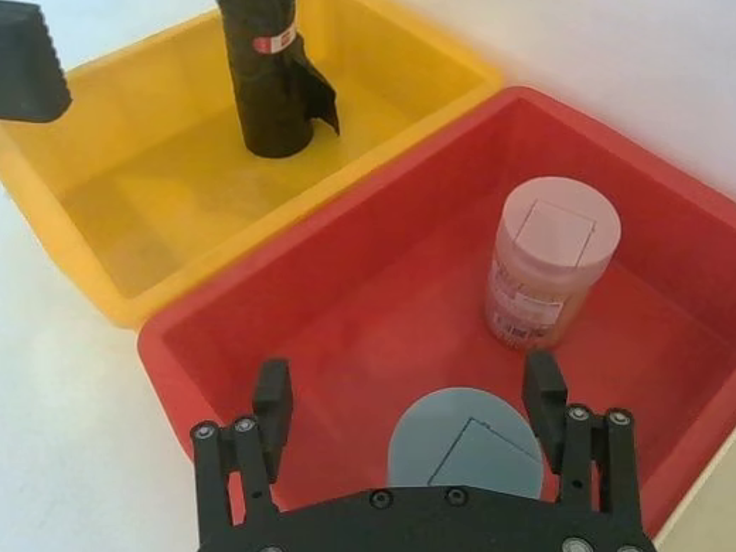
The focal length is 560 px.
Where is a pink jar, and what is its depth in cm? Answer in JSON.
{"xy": [552, 256], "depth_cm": 22.5}
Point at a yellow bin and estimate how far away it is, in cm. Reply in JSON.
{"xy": [112, 179], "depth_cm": 35.7}
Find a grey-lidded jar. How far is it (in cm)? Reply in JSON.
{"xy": [469, 445], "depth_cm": 17.7}
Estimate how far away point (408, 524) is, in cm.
10.8
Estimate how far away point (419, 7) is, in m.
0.37
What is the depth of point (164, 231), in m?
0.33
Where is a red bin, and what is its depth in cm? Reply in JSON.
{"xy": [355, 292], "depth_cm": 30.4}
